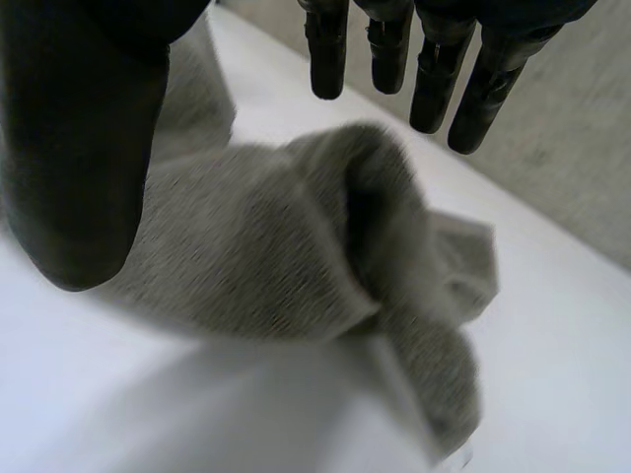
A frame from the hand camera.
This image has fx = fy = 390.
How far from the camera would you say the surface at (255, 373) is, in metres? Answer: 0.216
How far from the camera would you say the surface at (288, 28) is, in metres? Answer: 0.827
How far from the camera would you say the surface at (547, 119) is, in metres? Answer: 0.593
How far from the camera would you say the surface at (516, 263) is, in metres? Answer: 0.451
